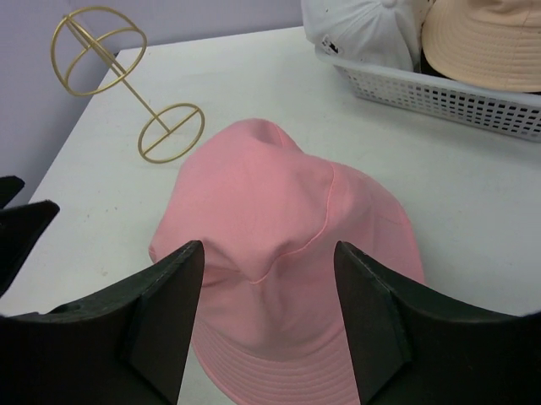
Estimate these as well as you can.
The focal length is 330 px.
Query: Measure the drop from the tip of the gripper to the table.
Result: 28.2cm.
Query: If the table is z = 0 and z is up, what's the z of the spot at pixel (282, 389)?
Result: 11.1cm.
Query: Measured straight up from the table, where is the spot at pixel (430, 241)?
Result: 0.0cm.
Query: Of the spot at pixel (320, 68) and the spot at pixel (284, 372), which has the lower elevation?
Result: The spot at pixel (320, 68).
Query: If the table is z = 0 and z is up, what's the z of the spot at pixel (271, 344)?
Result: 17.2cm.
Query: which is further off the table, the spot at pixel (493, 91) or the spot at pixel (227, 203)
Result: The spot at pixel (227, 203).
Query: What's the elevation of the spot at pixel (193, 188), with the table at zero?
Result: 25.0cm.
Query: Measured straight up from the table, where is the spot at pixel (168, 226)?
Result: 24.2cm.
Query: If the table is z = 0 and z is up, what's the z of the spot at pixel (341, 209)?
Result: 23.5cm.
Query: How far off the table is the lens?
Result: 41.4cm.
